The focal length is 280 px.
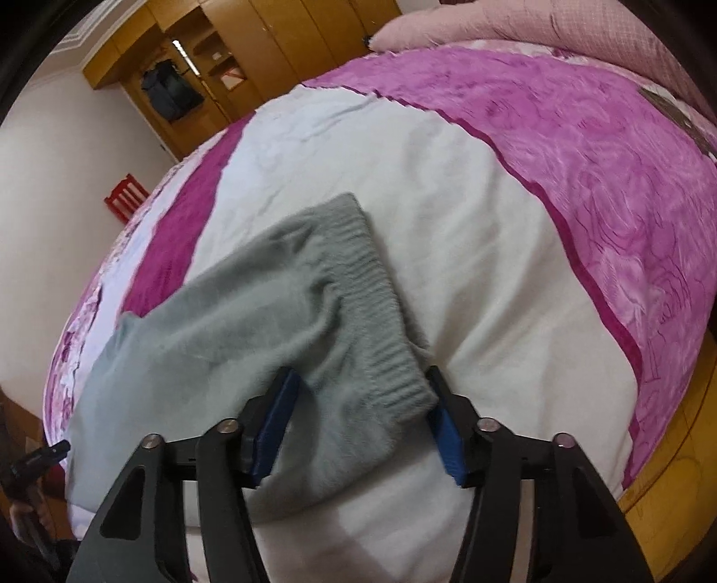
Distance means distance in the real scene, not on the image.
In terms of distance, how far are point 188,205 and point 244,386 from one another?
40.2 centimetres

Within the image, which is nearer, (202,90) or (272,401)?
(272,401)

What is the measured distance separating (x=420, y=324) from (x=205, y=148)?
47.89 inches

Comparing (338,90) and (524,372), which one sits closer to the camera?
(524,372)

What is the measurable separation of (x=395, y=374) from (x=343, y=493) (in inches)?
2.12

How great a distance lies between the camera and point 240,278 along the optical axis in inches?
6.25

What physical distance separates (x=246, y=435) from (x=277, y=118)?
66.2 cm

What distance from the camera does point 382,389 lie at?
93 mm

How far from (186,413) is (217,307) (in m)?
0.073

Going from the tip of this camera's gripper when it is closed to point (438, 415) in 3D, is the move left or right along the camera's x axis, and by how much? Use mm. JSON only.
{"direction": "right", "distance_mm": 26}

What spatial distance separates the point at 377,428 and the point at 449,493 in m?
0.036

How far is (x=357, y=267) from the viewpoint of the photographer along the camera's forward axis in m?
0.125

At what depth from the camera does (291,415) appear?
110 mm

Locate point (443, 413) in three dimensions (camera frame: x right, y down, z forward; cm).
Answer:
(2.8, 3.7, 8.2)

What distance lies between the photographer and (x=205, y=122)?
2.402 m

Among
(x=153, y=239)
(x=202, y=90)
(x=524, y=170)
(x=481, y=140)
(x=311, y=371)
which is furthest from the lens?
(x=202, y=90)

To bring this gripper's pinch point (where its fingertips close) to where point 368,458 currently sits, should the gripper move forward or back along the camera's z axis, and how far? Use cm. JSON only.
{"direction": "back", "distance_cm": 4.1}

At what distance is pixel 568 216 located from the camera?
113 millimetres

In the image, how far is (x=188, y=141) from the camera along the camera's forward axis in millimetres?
2561

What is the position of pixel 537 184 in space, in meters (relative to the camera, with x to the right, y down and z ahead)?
(0.107, -0.070, 0.131)

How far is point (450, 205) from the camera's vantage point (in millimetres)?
143

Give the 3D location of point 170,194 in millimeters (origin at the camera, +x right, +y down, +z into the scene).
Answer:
(-512, -287, 578)

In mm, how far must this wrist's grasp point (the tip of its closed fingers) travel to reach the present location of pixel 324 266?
56

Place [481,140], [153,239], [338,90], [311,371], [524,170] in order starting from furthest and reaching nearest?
1. [338,90]
2. [153,239]
3. [481,140]
4. [524,170]
5. [311,371]

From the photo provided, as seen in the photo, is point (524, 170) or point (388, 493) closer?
point (388, 493)

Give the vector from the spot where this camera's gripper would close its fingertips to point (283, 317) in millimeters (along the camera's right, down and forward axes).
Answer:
(-39, -28, 5)

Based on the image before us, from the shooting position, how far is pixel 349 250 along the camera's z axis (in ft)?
0.427
